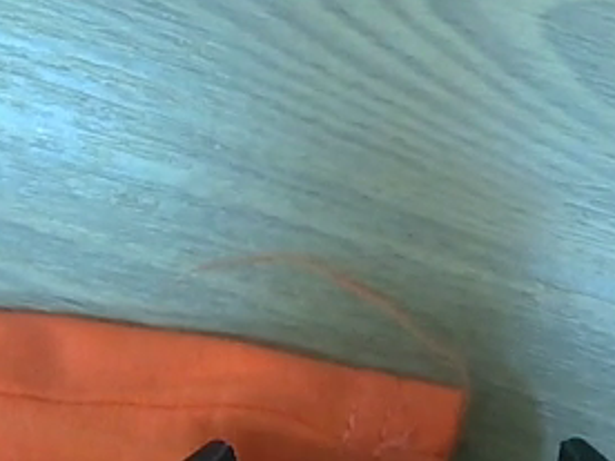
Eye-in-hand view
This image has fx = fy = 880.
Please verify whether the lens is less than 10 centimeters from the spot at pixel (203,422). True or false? false
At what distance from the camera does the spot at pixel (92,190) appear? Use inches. 6.4 inches
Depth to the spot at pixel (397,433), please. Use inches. 6.3 inches
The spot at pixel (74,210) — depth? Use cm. 16.2 centimeters
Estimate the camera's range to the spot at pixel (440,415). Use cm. 15.8 centimeters
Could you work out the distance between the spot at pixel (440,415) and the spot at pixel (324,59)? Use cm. 6.6 centimeters
